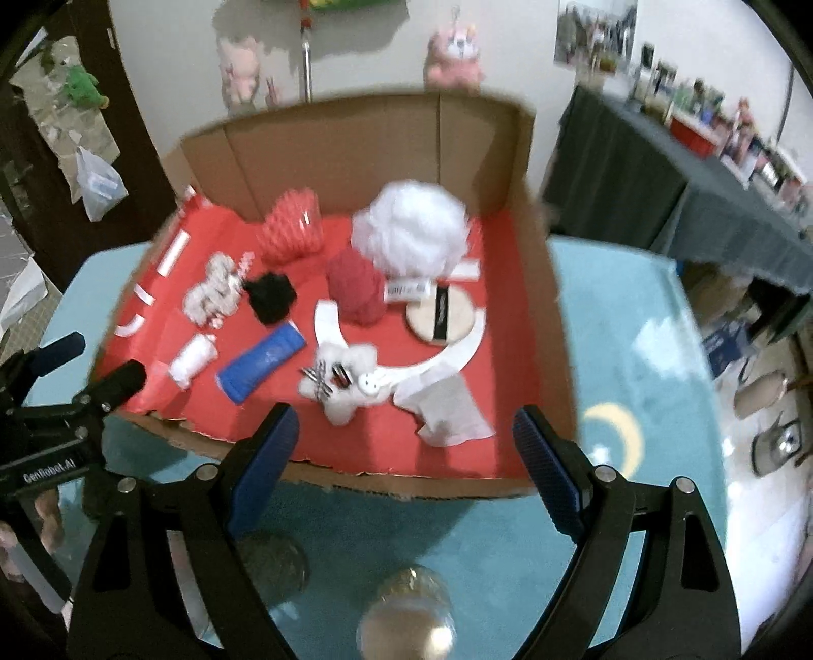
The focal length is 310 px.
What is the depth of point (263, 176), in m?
0.281
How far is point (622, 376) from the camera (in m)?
0.207
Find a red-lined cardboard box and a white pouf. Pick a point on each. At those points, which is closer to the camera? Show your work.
Red-lined cardboard box: at (539, 285), depth ≈ 19.2 cm
White pouf: at (412, 229), depth ≈ 22.7 cm
Comparison: 19.2 < 22.7
Closer: red-lined cardboard box
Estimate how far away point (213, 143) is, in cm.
24.1
